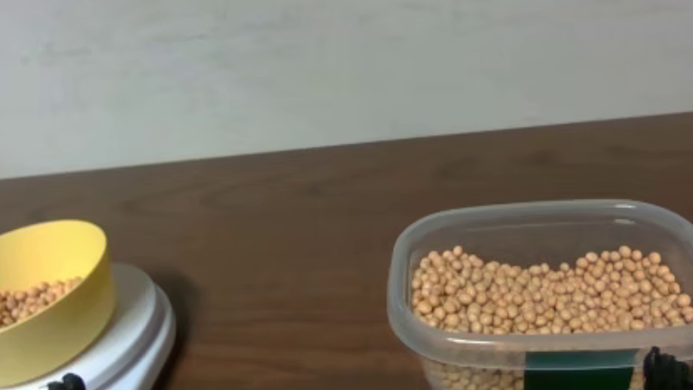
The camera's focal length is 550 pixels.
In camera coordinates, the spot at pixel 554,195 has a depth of 0.467 m.
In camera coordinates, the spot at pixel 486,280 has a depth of 0.304 m.
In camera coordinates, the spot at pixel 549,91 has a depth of 0.579 m.
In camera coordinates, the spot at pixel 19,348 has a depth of 0.283 m.
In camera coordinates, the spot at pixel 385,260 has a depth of 0.420 m.
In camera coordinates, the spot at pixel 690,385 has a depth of 0.079 m.
